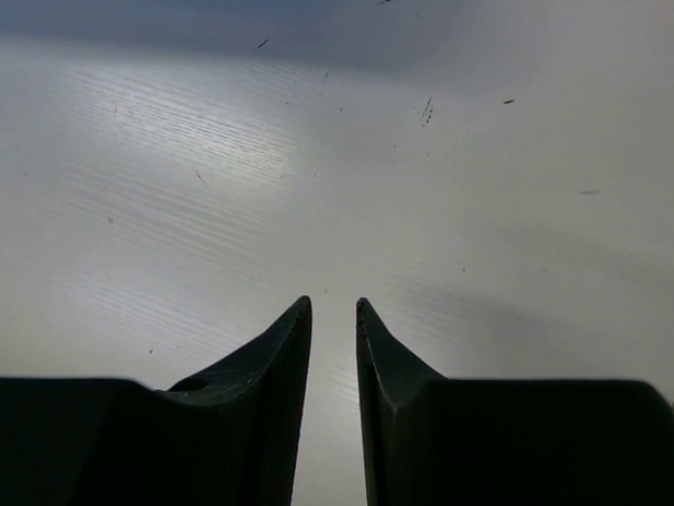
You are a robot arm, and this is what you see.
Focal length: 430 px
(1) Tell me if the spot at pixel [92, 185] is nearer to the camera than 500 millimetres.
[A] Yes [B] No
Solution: A
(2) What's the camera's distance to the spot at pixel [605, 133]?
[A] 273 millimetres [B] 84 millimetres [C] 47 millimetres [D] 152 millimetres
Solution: A
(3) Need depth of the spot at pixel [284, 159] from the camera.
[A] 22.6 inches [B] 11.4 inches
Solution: B
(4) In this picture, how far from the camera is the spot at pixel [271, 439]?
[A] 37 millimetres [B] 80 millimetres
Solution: B
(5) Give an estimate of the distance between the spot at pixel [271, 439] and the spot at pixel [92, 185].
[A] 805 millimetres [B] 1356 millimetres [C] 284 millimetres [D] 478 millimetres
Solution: C
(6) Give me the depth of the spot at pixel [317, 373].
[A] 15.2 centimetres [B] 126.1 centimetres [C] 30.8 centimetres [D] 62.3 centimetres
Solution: C
